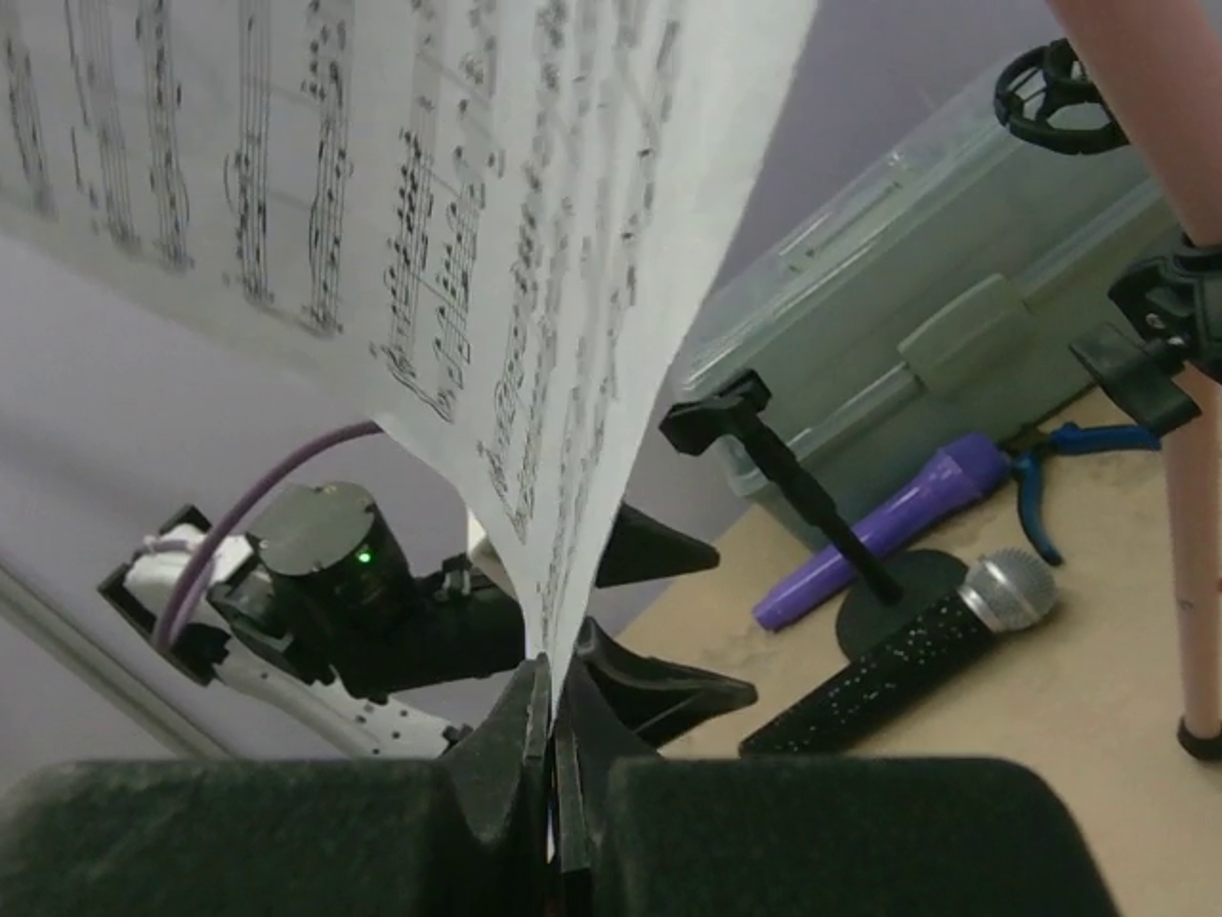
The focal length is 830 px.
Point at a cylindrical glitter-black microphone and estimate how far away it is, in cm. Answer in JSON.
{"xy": [1003, 600], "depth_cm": 50.5}
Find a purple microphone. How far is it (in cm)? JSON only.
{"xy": [963, 476], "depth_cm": 62.8}
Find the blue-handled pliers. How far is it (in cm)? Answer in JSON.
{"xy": [1070, 440], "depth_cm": 60.2}
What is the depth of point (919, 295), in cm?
62.6
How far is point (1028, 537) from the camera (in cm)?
58.2
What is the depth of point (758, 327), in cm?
65.2
